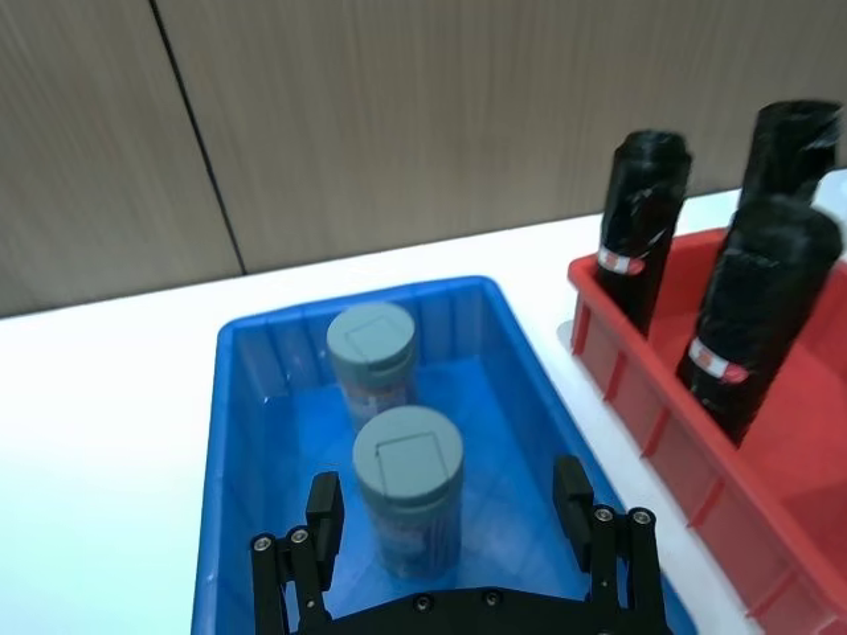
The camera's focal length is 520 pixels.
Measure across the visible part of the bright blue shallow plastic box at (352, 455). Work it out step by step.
Real span ~ 17.1 cm
Edge pixels: (206, 472), (577, 431)
Span in pixels = sqrt((577 - 206)**2 + (472 - 431)**2) = 373 px
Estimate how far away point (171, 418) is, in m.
0.355
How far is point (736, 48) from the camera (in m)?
0.464
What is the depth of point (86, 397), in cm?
37.1
